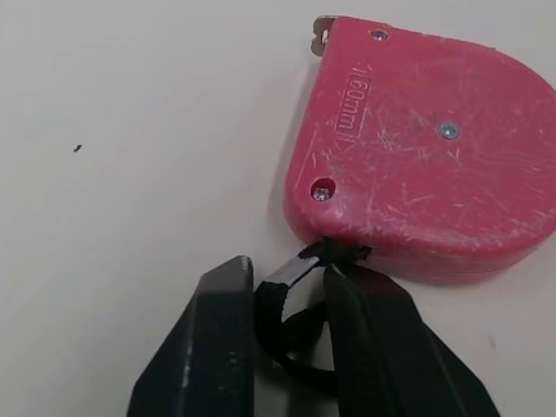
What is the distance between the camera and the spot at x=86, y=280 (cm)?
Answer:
Maybe 10 centimetres.
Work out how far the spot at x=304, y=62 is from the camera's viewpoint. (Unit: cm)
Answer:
Roughly 14 centimetres from the viewpoint.
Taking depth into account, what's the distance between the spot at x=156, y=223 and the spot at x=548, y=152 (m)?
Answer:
Best guess: 0.09 metres.
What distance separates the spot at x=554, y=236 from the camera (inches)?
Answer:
Its depth is about 5 inches.
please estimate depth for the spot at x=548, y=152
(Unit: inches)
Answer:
Roughly 4 inches.
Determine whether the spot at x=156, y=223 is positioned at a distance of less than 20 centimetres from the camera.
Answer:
Yes
